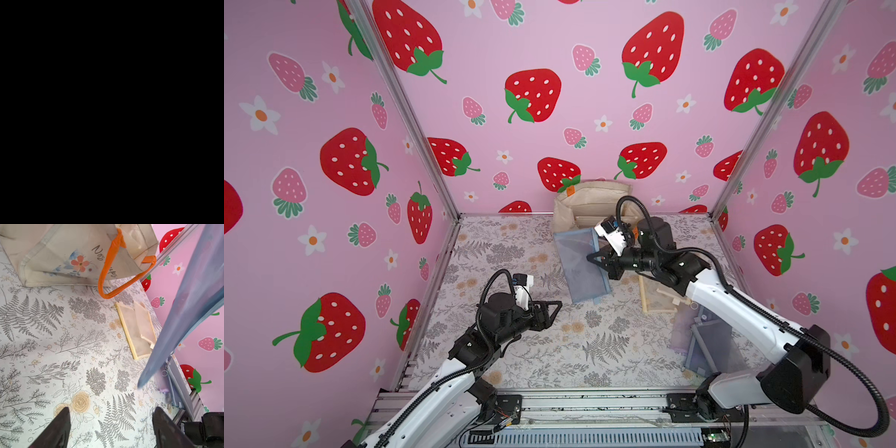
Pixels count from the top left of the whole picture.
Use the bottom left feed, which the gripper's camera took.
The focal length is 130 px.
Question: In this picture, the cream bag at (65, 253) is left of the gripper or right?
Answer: Left

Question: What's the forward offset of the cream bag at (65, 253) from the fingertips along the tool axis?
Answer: 24.3 cm

